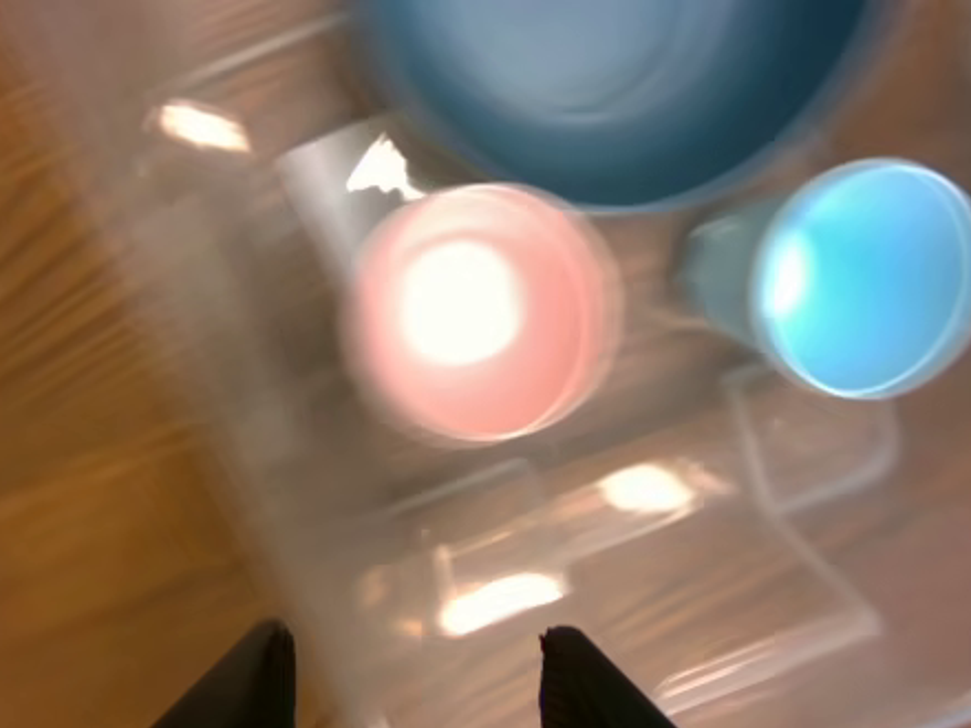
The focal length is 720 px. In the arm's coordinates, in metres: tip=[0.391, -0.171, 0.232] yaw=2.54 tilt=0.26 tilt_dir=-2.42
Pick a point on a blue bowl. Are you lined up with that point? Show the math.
Blue bowl: at (610, 100)
Spot straight below the gripper: (396, 423)
Gap right in the picture ≈ 0.084 m
Gap up in the picture ≈ 0.111 m
Picture right, in the arm's axes = (cos(yaw), sin(yaw)) = (cos(2.54), sin(2.54)) = (-0.824, 0.566)
Picture up, in the arm's axes = (-sin(yaw), cos(yaw)) = (-0.566, -0.824)
Move = gap right × picture right + gap up × picture up = 0.084 × (-0.824, 0.566) + 0.111 × (-0.566, -0.824) = (-0.132, -0.044) m
Target = tip + move = (0.391, -0.171) + (-0.132, -0.044) = (0.259, -0.215) m
Length of the move = √((-0.132)² + (-0.044)²) = 0.139 m
Lined up (within 0.02 m)? 0.139 ≥ 0.02, so no
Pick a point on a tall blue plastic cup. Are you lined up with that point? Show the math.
Tall blue plastic cup: at (841, 274)
Spot straight below the gripper: (396, 423)
Gap right in the picture ≈ 0.181 m
Gap up in the picture ≈ 0.045 m
Picture right, in the arm's axes = (cos(yaw), sin(yaw)) = (cos(2.54), sin(2.54)) = (-0.824, 0.566)
Picture up, in the arm's axes = (-sin(yaw), cos(yaw)) = (-0.566, -0.824)
Move = gap right × picture right + gap up × picture up = 0.181 × (-0.824, 0.566) + 0.045 × (-0.566, -0.824) = (-0.175, 0.065) m
Target = tip + move = (0.391, -0.171) + (-0.175, 0.065) = (0.216, -0.106) m
Length of the move = √((-0.175)² + 0.065²) = 0.187 m
Lined up (within 0.02 m)? 0.187 ≥ 0.02, so no
